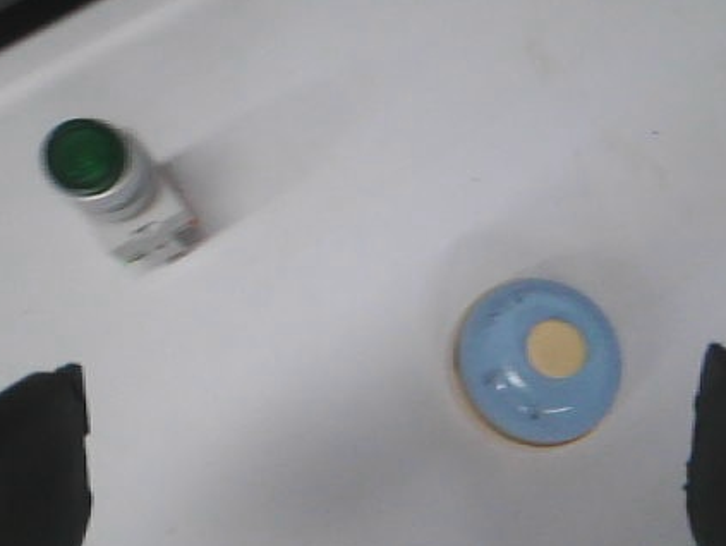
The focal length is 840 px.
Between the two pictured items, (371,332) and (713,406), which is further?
(371,332)

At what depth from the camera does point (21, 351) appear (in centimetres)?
31.4

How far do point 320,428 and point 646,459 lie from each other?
11.9 centimetres

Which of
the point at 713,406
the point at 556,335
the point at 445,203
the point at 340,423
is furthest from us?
the point at 445,203

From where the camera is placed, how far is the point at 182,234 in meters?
0.302

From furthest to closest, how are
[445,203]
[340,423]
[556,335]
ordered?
[445,203], [340,423], [556,335]

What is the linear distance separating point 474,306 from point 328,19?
13.7 centimetres

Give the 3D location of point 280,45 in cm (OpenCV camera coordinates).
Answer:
(-3.4, -9.4, 34.6)

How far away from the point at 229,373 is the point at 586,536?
0.140 meters

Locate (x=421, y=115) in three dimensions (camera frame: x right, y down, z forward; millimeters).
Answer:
(24, -64, 340)

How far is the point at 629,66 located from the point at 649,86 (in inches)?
0.48

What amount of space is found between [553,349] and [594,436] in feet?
0.173

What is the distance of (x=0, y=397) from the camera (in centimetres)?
9.7

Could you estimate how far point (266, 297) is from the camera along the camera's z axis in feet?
1.053

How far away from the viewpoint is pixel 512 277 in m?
0.325

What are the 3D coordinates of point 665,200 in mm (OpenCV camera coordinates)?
(121, -29, 334)

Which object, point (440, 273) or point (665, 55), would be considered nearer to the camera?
point (440, 273)

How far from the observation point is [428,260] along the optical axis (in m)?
0.326

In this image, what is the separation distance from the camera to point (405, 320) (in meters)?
0.320

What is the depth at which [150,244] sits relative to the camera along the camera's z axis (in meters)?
0.290

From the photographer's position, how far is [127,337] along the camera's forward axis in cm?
31.6

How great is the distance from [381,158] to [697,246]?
0.424 ft

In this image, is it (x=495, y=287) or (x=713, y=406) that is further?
(x=495, y=287)
